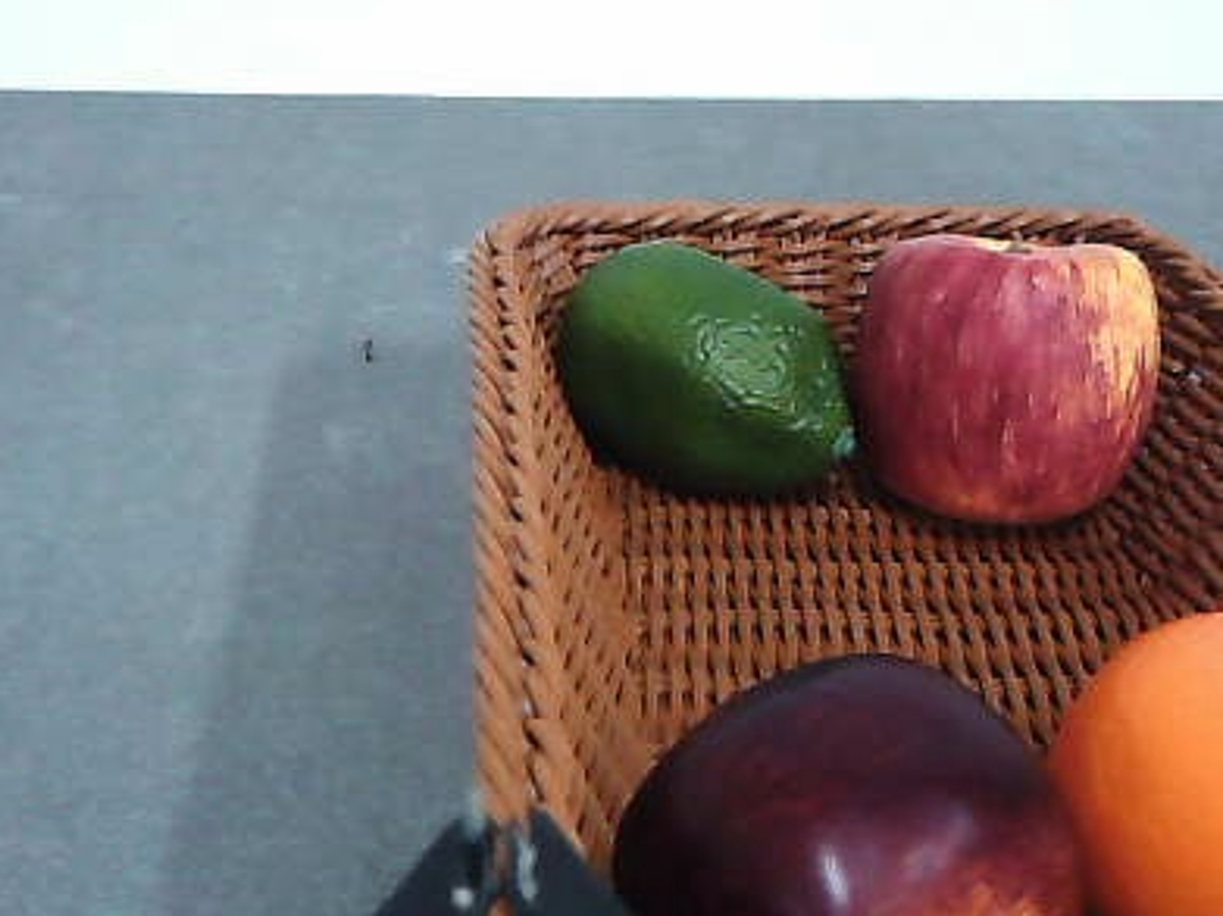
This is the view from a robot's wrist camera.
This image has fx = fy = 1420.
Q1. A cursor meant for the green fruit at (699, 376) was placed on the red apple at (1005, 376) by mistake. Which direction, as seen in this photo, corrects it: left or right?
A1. left

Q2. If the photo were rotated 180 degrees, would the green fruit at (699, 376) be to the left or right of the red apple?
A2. right

